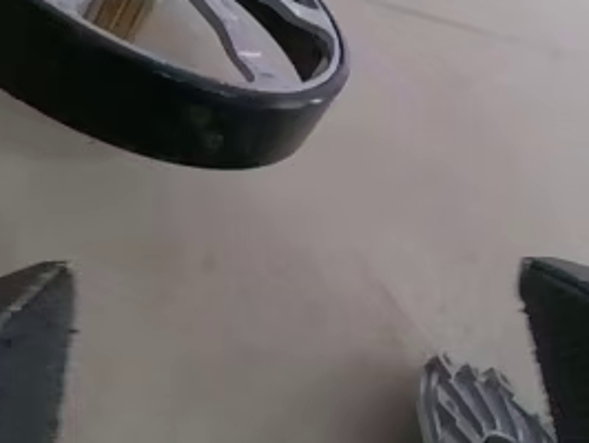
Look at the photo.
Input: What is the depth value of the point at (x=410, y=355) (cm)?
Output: Close to 20.6 cm.
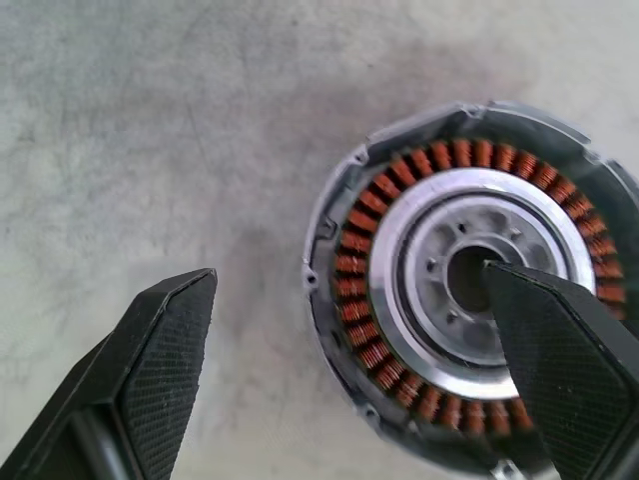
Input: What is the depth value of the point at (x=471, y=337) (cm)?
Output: Close to 10.5 cm.
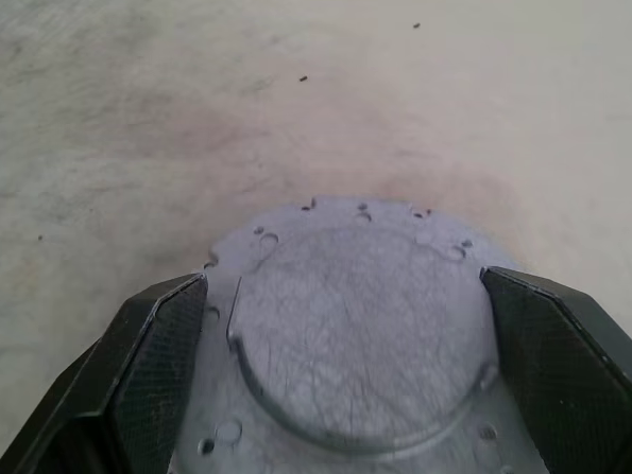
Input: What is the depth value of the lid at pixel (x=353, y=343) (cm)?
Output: Close to 8.8 cm.
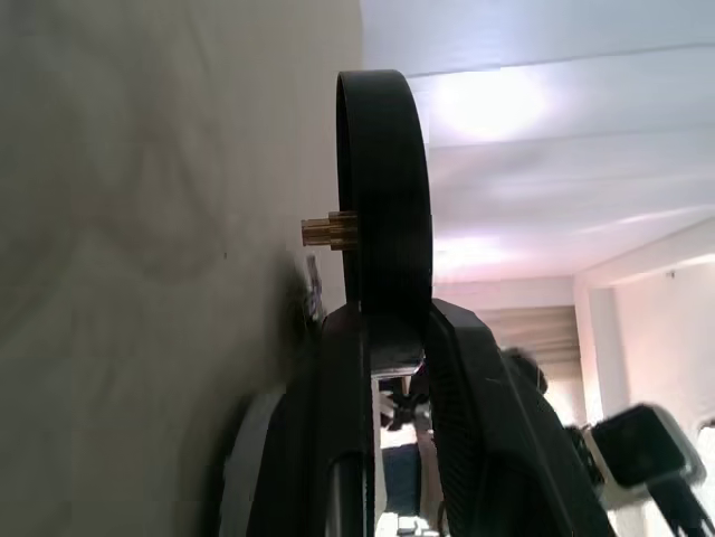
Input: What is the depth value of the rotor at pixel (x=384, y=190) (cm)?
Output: Close to 8.8 cm.
